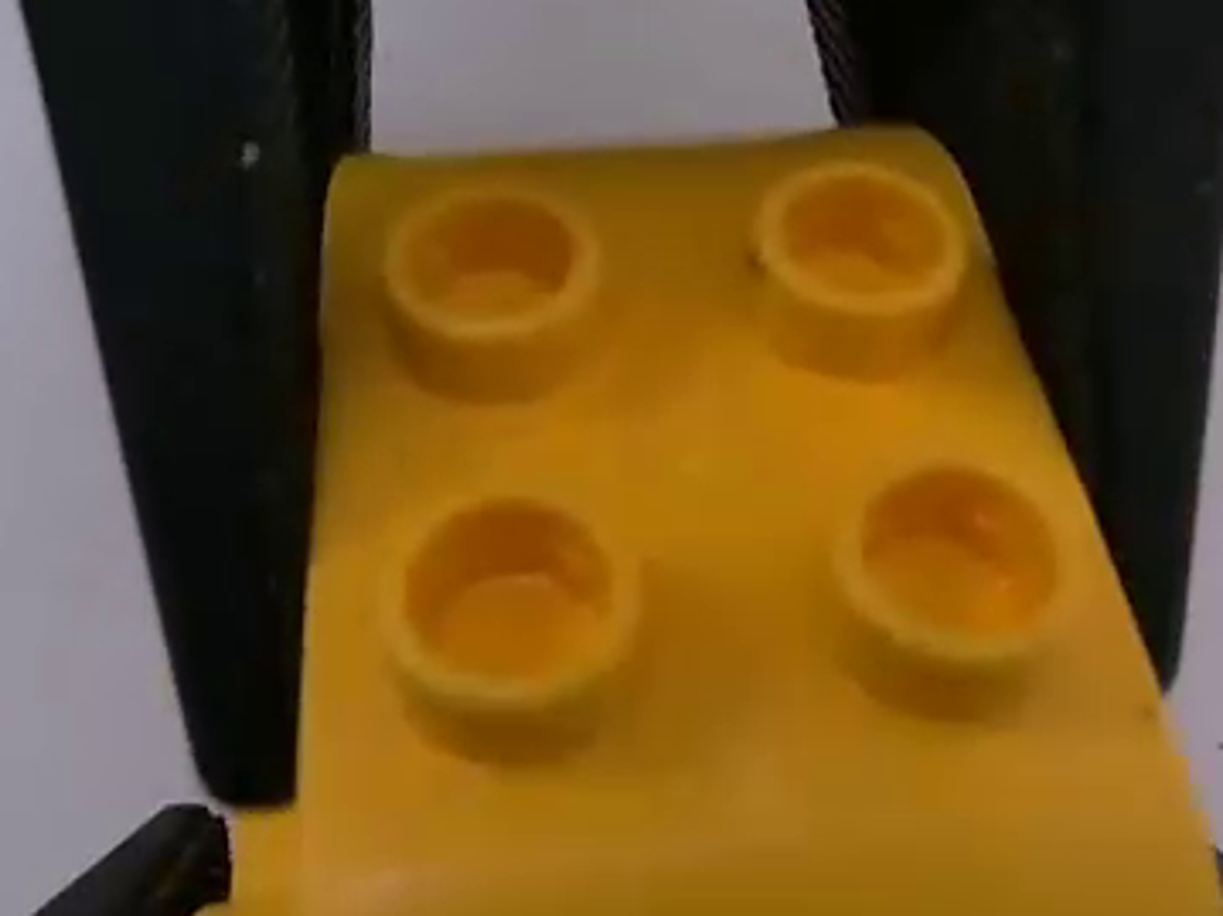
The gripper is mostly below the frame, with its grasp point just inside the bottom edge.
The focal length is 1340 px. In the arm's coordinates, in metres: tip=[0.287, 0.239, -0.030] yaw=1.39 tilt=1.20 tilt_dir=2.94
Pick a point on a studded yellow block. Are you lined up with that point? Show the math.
Studded yellow block: pixel (693, 427)
Going straight down, the gripper lands at: (657, 879)
Offset right in the picture ≈ -0.001 m
Offset up in the picture ≈ 0.001 m
Picture right, in the arm's axes = (cos(yaw), sin(yaw)) = (cos(1.39), sin(1.39)) = (0.180, 0.984)
Picture up, in the arm's axes = (-sin(yaw), cos(yaw)) = (-0.984, 0.180)
Move = offset right × picture right + offset up × picture up = -0.001 × (0.180, 0.984) + 0.001 × (-0.984, 0.180) = (-0.001, -0.001) m
New position = tip + move = (0.287, 0.239) + (-0.001, -0.001) = (0.286, 0.238) m
Length of the move = √((-0.001)² + (-0.001)²) = 0.001 m
Lined up (within 0.02 m)? 0.001 < 0.02, so yes
